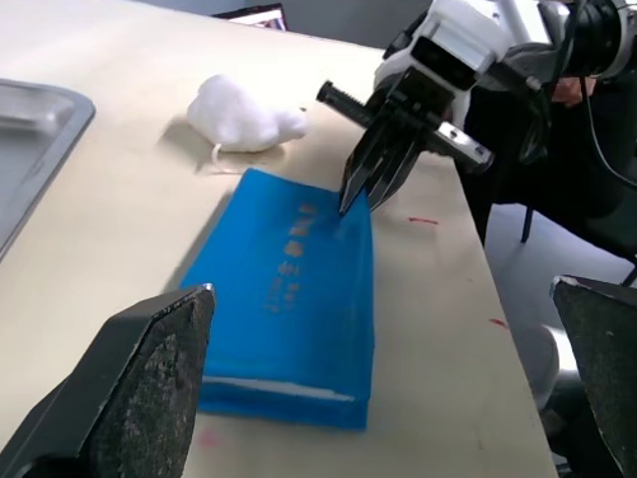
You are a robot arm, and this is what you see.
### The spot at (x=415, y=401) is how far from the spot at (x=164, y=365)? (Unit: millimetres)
I get 154 millimetres.

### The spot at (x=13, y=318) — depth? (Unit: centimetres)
Roughly 21.5 centimetres from the viewpoint.

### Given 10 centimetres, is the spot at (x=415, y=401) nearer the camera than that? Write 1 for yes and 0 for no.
0

